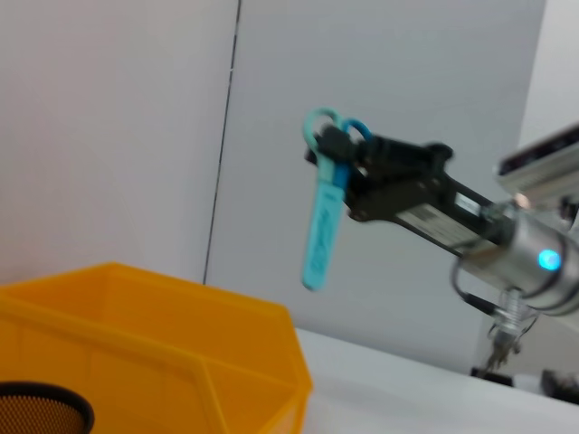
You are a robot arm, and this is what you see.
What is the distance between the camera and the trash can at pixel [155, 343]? 34.3 cm
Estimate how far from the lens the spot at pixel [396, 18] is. 70.0 cm
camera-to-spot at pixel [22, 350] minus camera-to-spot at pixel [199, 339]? -8.9 cm
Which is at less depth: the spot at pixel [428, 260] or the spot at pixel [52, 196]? The spot at pixel [52, 196]
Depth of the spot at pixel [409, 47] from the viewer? 70.0 cm
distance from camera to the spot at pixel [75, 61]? 51.4 cm
